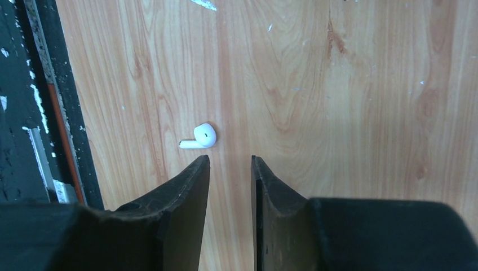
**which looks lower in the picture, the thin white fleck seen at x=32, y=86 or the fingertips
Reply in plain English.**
The fingertips are lower in the picture.

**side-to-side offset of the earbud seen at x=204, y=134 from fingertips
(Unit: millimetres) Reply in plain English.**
The left/right displacement of the earbud seen at x=204, y=134 relative to the tool tip is 17mm left.

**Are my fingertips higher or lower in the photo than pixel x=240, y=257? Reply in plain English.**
In the photo, the fingertips appear higher than pixel x=240, y=257.

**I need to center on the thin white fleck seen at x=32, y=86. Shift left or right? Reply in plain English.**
Relative to the end effector, the thin white fleck seen at x=32, y=86 falls on the left.

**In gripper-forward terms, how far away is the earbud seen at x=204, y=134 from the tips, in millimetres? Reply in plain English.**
For the fingertips to be even with the earbud seen at x=204, y=134, the arm must advance 32mm.

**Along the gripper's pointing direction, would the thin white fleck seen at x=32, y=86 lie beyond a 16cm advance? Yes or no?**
no

